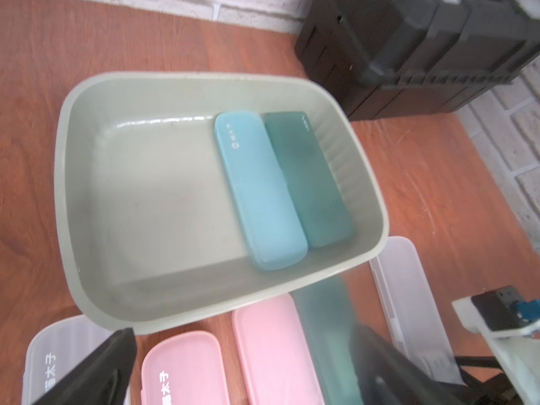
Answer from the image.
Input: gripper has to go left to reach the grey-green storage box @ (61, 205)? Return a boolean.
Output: True
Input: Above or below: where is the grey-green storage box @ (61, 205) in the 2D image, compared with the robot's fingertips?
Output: The grey-green storage box @ (61, 205) appears above the robot's fingertips in the 2D image.
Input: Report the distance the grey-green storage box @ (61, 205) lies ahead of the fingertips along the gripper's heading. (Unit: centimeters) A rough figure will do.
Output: 11 centimeters ahead.
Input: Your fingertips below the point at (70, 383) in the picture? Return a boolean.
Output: False.
